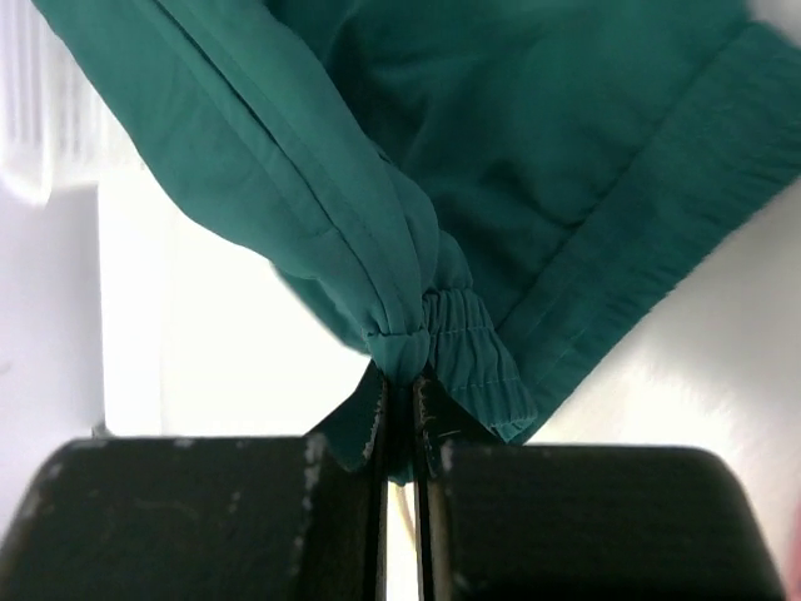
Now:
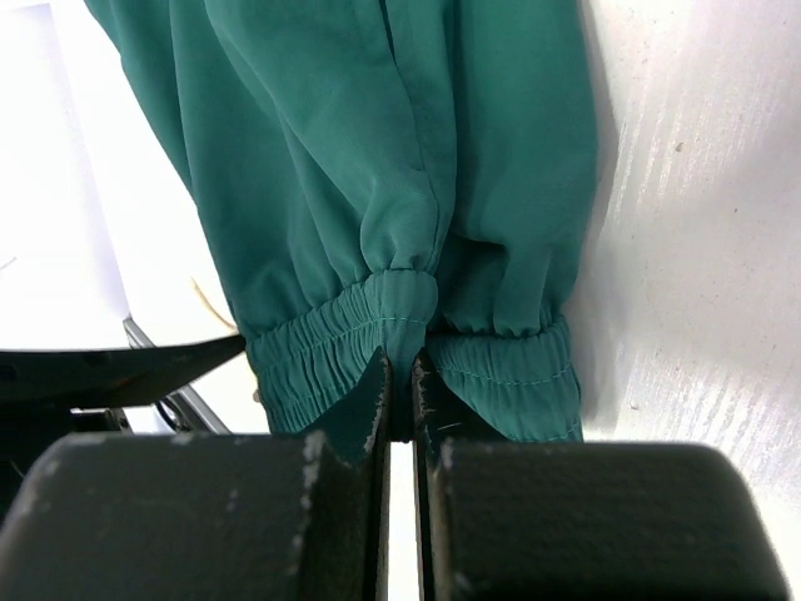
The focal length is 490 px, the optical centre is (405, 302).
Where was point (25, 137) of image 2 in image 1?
[48, 251]
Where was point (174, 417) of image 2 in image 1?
hidden
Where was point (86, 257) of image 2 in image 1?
[75, 354]
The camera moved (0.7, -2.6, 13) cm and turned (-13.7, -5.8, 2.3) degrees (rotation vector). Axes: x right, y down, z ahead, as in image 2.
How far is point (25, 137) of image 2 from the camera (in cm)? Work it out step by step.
Same point in image 1: (48, 251)
Lens distortion: small
Without the rotation = (48, 251) rotated by (13.7, 5.8, -2.3) degrees = (100, 148)
Disparity in x = 100 - 25 = 75 px
Pixels from centre = 100 - 405 = -305 px
Depth = (focal length * move right - pixels from centre * move ahead) / disparity = (490 * 0.7 - (-305) * 13) / 75 = (343 - (-3965)) / 75 = 4308 / 75 = 57.4 cm
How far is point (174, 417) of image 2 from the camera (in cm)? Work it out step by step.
Same point in image 1: hidden, so can't triangulate
Depth ≈ 60.1 cm
